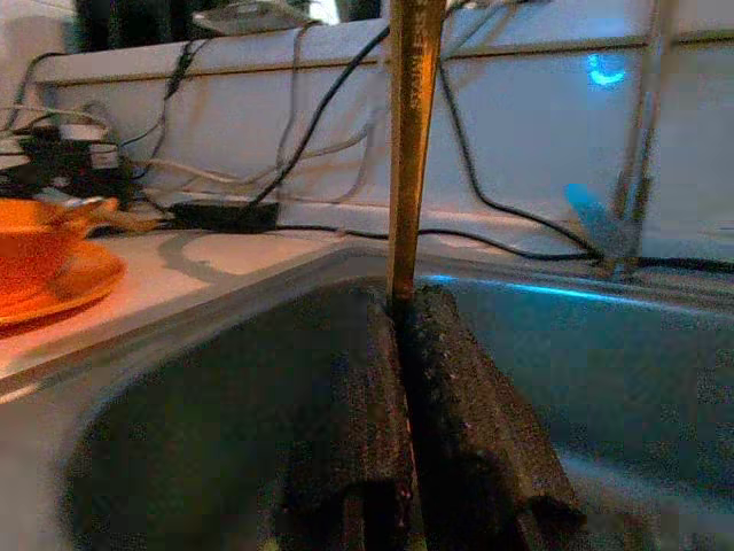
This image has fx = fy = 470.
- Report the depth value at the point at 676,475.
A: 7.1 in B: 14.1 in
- B
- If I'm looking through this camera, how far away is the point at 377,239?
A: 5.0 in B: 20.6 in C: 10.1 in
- B
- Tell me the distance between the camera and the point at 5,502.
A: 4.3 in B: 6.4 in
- B
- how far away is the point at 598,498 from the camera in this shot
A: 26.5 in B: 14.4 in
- B
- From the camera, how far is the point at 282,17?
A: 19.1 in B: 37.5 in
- A
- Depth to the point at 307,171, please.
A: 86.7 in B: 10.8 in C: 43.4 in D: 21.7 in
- D
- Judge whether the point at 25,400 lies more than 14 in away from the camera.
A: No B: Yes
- A
